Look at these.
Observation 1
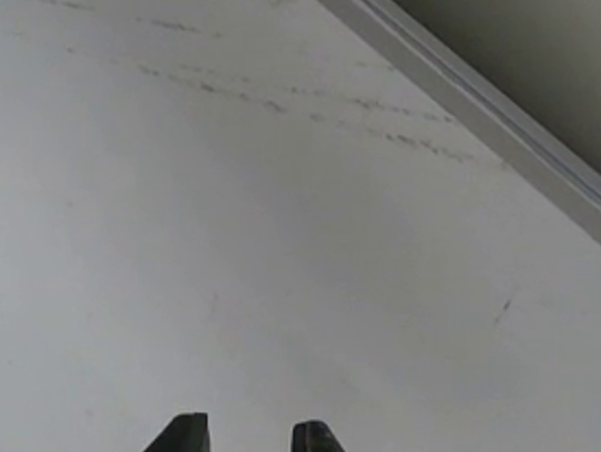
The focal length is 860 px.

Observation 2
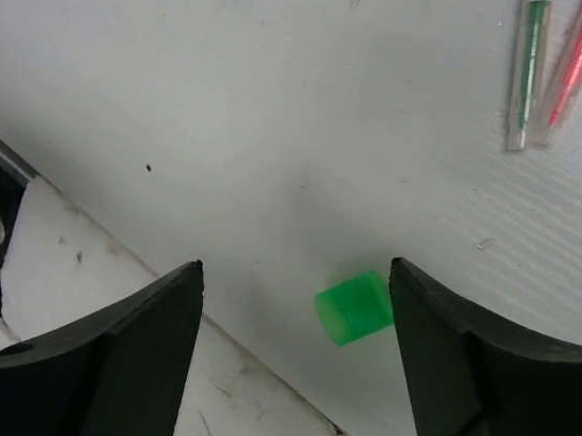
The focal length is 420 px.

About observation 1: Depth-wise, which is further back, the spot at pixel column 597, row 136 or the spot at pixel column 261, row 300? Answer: spot at pixel column 597, row 136
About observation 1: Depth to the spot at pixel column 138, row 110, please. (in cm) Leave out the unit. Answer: 41.5
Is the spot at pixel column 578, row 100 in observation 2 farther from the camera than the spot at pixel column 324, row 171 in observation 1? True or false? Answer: False
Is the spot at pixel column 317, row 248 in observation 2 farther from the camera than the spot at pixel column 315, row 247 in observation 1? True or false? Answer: False
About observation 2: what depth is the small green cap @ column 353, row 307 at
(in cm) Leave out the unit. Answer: 18.2
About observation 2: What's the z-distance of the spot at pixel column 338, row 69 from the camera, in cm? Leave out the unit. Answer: 18.8
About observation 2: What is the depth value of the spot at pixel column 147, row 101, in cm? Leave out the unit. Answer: 24.2
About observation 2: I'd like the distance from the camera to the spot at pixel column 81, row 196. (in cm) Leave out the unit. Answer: 27.6
